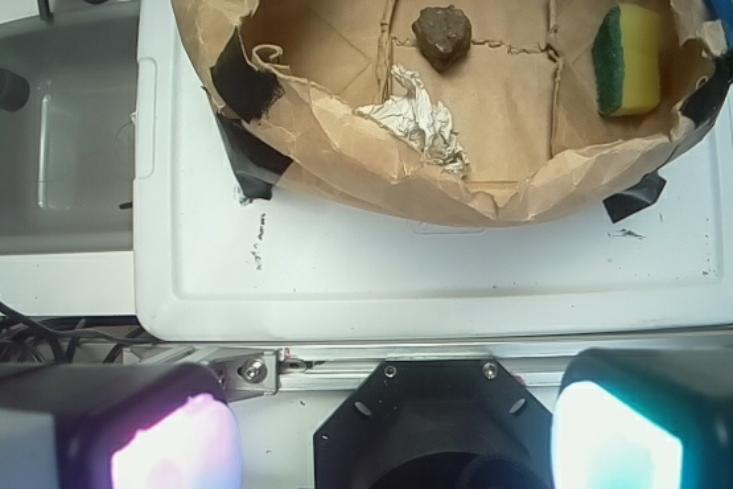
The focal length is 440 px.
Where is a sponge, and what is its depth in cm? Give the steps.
Location: (628, 41)
Edge pixels: (626, 4), (626, 114)
Apparent size = 114 - 4 = 110 px
Real size ≈ 6.3 cm
Depth = focal length * real size / apparent size = 440 * 6.3 / 110 = 25.2 cm
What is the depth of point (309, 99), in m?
0.157
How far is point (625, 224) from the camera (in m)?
0.272
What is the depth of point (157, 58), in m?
0.291
